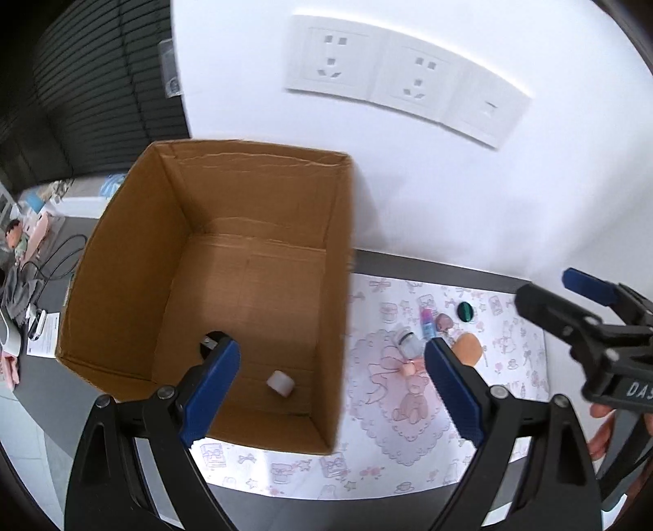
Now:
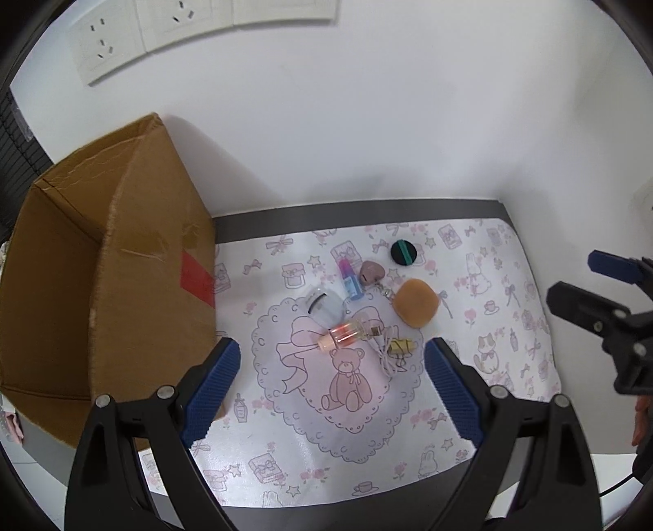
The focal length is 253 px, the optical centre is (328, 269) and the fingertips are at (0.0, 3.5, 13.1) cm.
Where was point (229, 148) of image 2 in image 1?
[378, 200]
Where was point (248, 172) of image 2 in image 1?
[378, 222]
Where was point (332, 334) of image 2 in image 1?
[413, 364]
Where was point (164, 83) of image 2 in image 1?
[364, 133]
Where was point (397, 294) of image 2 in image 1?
[456, 342]
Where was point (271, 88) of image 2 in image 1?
[435, 174]
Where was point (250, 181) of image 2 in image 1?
[374, 228]
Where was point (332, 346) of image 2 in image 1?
[411, 373]
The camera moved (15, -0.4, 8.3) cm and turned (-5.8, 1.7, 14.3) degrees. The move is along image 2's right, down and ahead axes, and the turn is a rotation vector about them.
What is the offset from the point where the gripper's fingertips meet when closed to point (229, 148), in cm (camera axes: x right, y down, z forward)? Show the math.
Same point in image 1: (378, 200)
Lens distortion: too large to triangulate
Depth by eye ≈ 25.7 cm
Right of the camera ≈ -11.6 cm
Down from the camera ≈ -14.3 cm
Offset = (right, down, depth) - fingertips = (-11.6, -14.3, 25.7) - (0.0, 3.5, 13.1) = (-11.6, -17.8, 12.6) cm
Between the fingers? no
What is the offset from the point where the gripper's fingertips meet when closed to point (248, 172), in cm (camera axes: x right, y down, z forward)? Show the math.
Same point in image 1: (378, 222)
Lens distortion: too large to triangulate
Depth by eye ≈ 30.3 cm
Right of the camera ≈ -10.4 cm
Down from the camera ≈ -12.6 cm
Offset = (right, down, depth) - fingertips = (-10.4, -12.6, 30.3) - (0.0, 3.5, 13.1) = (-10.4, -16.1, 17.2) cm
Between the fingers? no
